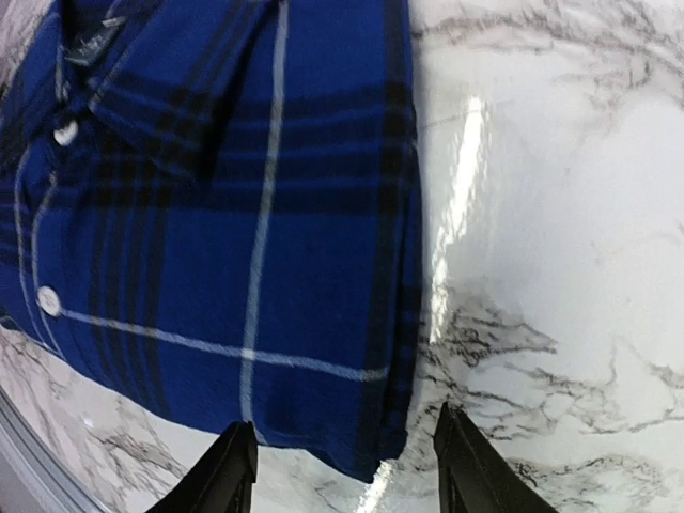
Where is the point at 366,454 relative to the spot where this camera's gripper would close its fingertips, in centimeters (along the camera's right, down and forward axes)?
(0.9, 1.0, 0.8)

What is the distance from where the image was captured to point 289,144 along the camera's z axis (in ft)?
0.35

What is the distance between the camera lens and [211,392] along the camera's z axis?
4.48 inches

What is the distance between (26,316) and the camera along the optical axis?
5.64 inches

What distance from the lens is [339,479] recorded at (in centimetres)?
13.2

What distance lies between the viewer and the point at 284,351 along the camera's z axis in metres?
0.10

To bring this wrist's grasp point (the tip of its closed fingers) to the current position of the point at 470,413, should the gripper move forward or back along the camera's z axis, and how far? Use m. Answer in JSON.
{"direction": "forward", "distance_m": 0.022}

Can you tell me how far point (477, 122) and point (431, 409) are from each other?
10.3 centimetres

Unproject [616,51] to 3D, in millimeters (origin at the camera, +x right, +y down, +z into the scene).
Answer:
(108, -77, 97)

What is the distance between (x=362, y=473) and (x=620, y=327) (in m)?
0.10

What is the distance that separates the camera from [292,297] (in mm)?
105

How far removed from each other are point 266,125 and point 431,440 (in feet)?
0.40

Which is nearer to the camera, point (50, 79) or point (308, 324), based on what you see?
point (308, 324)

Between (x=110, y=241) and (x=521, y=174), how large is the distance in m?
0.15

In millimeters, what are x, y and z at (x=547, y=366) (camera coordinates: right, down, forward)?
(73, 38, 107)

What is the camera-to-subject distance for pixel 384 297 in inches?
3.82

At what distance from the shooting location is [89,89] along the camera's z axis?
11.8cm

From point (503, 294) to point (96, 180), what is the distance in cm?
15.4

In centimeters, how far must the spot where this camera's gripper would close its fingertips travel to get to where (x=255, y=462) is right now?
2.6

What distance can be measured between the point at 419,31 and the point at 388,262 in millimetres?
97

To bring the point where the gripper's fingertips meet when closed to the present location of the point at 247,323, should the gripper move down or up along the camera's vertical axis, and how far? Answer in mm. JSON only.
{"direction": "up", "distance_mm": 31}

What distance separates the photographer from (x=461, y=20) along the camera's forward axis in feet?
0.39

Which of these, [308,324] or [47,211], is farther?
[47,211]

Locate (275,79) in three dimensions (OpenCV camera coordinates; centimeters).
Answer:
(-1.8, -5.5, 10.6)
